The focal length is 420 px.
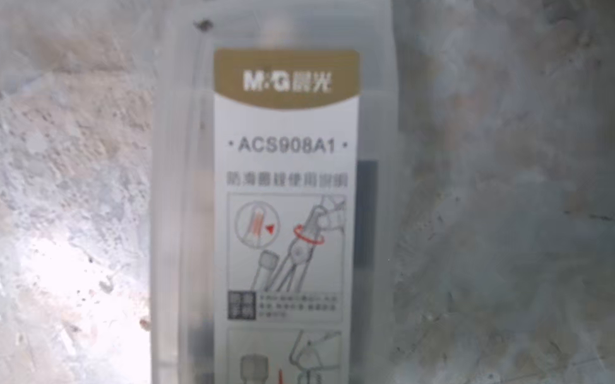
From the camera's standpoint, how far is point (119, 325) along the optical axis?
0.10 m

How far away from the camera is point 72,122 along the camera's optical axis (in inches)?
3.59

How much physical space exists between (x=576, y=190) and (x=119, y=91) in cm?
11.1

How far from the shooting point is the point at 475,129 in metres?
0.11

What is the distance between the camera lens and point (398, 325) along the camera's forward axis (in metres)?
0.11

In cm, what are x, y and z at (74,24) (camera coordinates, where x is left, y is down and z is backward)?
(5.0, -3.3, -8.8)

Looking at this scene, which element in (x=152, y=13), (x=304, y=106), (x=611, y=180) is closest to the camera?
(x=304, y=106)

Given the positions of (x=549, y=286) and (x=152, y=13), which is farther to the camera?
(x=549, y=286)

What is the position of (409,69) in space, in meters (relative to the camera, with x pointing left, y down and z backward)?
(-0.022, -0.025, -0.100)

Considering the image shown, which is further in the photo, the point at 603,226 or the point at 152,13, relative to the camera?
the point at 603,226

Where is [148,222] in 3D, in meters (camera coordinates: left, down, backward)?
(0.038, 0.007, -0.098)

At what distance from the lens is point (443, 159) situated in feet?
0.35

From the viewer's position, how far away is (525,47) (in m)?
0.10

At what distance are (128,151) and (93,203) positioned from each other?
0.58 inches

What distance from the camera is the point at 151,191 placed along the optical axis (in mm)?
95

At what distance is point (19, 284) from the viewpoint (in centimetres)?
9.6

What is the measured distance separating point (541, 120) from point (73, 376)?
0.428 ft

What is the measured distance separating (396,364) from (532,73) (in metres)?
0.07

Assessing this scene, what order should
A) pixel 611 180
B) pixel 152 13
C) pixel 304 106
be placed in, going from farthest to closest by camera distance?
pixel 611 180, pixel 152 13, pixel 304 106

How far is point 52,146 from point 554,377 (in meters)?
0.14

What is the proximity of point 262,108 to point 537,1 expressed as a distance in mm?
71

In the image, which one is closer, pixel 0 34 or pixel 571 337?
pixel 0 34

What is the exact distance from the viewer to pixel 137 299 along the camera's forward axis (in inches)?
3.99
